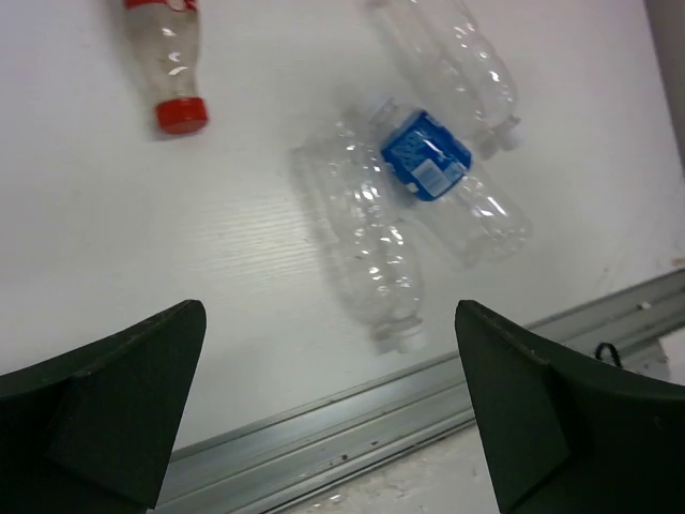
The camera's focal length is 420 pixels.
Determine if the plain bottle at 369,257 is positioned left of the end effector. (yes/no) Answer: No.
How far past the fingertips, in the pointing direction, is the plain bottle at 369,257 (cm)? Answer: 18.0 cm.
